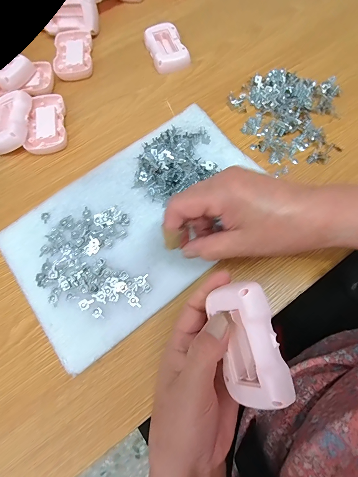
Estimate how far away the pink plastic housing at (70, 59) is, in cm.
39.4
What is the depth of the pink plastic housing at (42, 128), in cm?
35.3
